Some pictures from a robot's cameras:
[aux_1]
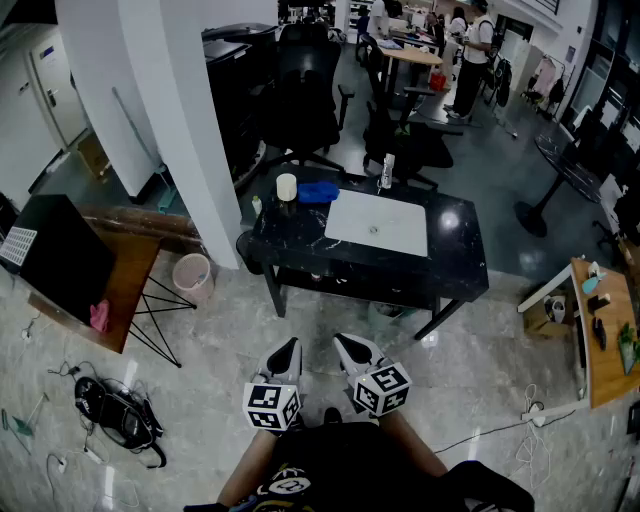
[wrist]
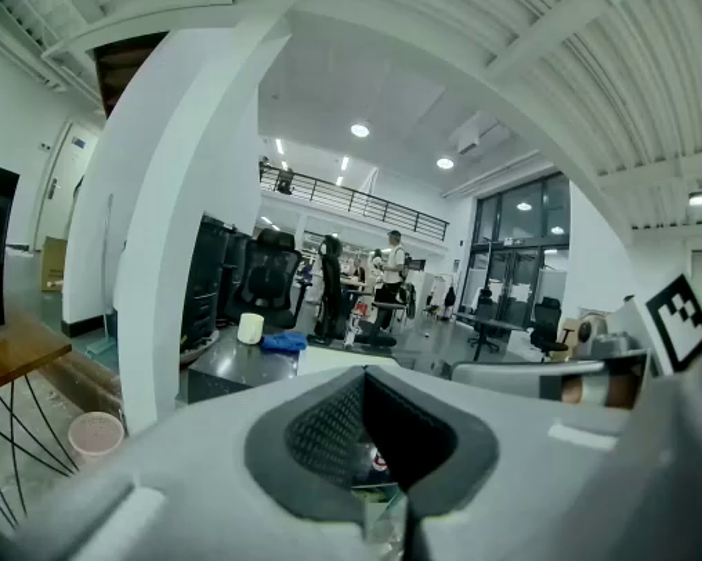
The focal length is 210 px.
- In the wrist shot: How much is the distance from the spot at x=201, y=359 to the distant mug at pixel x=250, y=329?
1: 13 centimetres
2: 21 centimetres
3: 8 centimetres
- 2: 21 centimetres
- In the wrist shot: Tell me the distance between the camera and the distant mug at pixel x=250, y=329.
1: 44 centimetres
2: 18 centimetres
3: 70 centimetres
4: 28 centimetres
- 3: 70 centimetres
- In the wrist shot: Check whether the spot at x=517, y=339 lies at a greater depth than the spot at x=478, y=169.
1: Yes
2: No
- 2: No
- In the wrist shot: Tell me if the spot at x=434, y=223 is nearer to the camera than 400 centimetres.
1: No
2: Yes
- 1: No
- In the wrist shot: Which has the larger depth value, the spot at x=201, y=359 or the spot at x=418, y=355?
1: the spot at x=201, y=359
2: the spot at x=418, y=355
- 2: the spot at x=418, y=355
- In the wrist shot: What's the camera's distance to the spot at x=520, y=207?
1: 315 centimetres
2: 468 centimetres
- 2: 468 centimetres
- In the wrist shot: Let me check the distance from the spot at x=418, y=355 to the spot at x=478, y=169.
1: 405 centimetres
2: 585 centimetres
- 2: 585 centimetres
